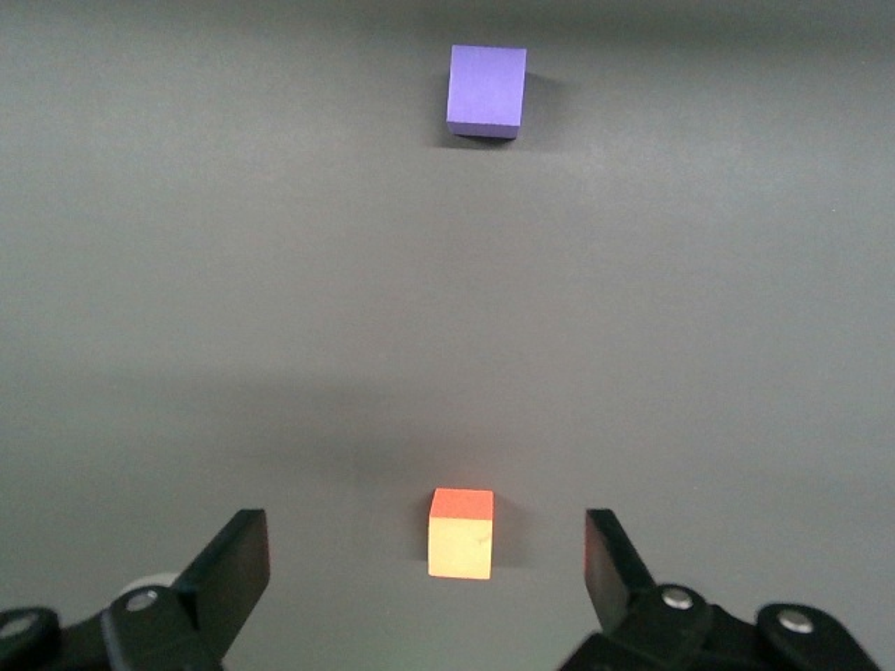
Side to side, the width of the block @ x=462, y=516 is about 6 centimeters.
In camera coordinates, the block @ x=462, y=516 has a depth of 51 centimeters.
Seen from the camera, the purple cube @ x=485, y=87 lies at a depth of 45 centimeters.
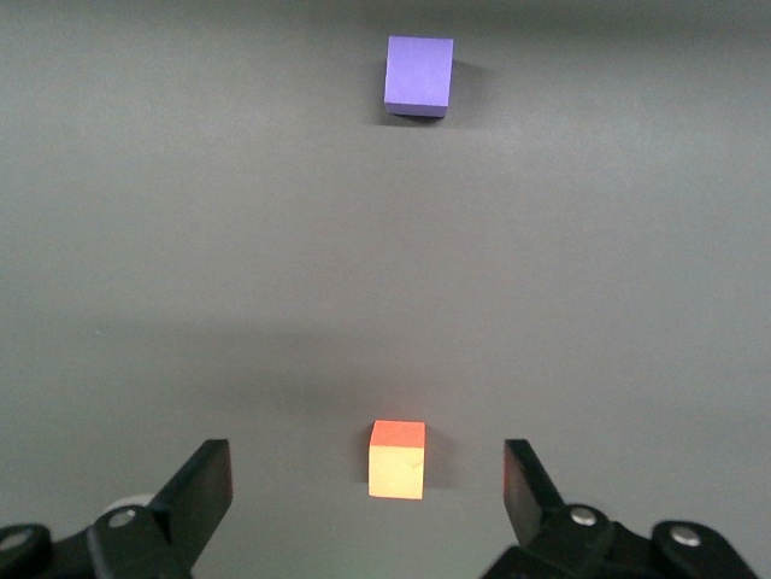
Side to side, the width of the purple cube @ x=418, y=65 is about 6 centimeters.
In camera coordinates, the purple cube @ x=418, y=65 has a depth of 44 centimeters.
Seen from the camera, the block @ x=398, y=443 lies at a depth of 52 centimeters.
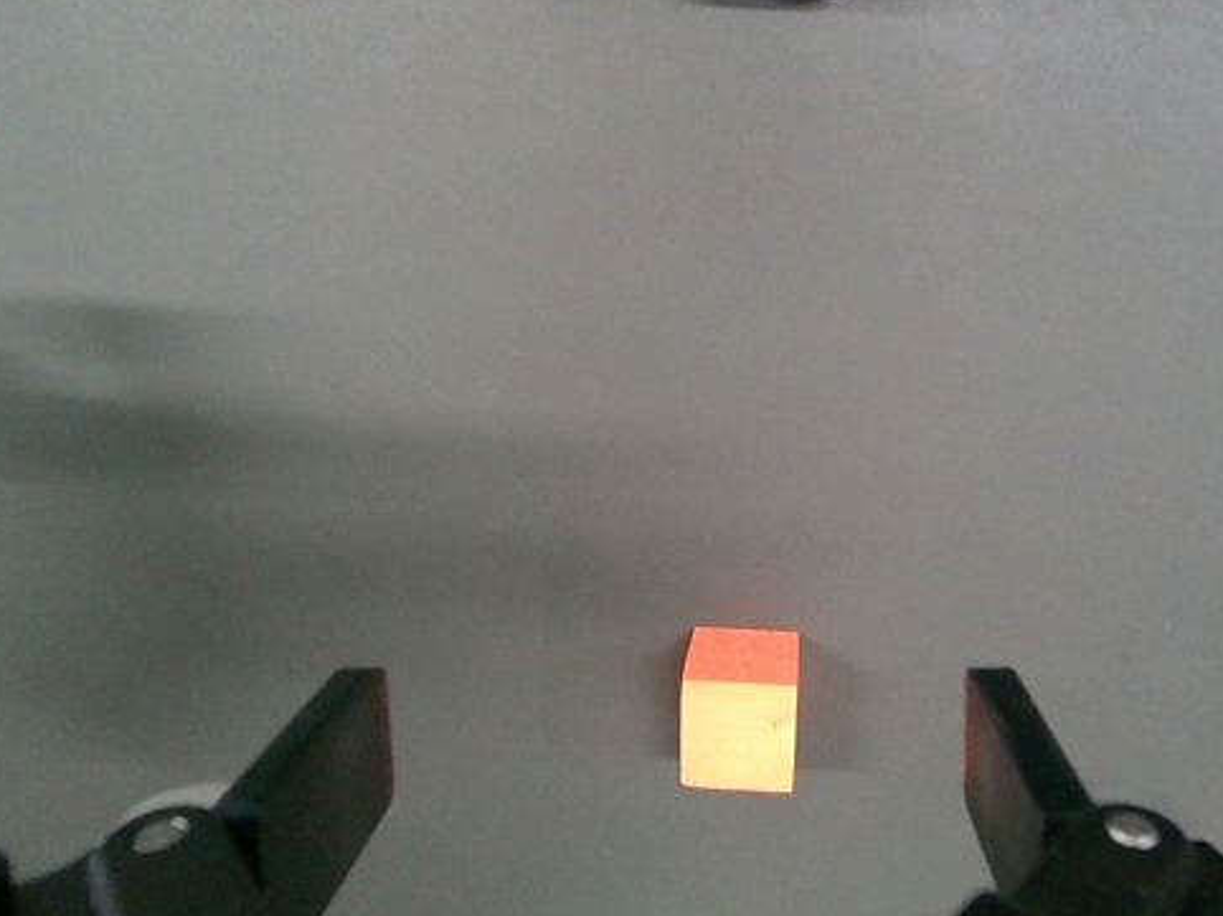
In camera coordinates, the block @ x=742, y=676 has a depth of 52 centimeters.
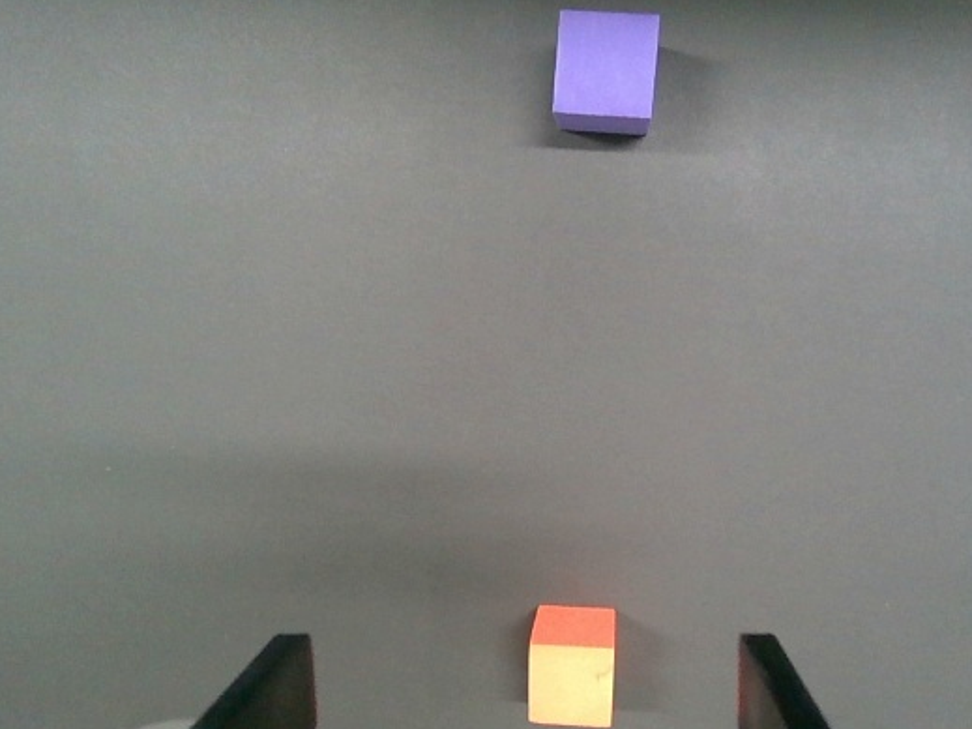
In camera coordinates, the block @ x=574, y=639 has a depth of 52 centimeters.
